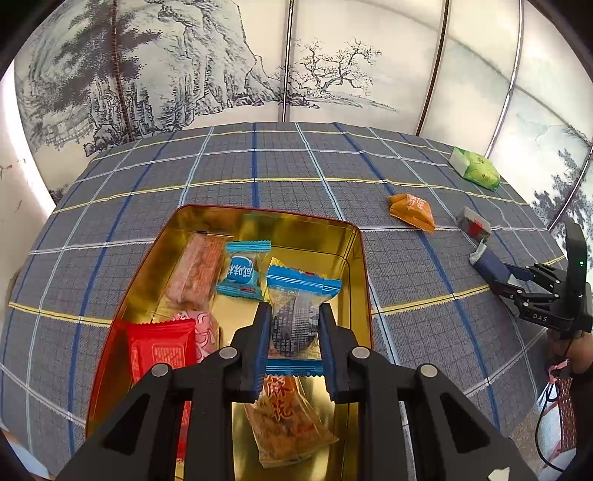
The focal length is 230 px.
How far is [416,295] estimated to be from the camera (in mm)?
214

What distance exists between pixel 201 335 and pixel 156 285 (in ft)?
0.23

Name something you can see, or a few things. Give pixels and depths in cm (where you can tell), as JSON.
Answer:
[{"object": "clear-wrapped snack", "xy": [290, 418]}, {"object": "red tin", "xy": [355, 236], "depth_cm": 20.0}]

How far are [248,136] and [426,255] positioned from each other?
0.41 metres

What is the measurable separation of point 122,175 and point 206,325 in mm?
390

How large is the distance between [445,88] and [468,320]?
0.83m

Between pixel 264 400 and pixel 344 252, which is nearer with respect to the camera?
pixel 264 400

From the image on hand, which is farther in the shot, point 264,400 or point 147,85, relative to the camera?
point 147,85

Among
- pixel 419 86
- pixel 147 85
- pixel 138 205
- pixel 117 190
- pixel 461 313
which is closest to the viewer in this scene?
pixel 461 313

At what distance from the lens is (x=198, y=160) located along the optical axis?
0.36 metres

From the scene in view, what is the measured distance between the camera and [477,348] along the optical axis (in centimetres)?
17.1

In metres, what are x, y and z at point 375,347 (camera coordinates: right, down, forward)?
(0.070, 0.083, 0.177)

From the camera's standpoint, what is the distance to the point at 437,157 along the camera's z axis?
0.49m

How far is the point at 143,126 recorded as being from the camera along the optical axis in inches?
19.97

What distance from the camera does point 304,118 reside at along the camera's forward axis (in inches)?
24.93

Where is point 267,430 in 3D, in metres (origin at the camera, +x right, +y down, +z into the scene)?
(-0.018, 0.117, 0.115)

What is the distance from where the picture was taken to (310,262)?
230 mm

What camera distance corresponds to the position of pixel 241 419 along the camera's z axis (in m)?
0.13
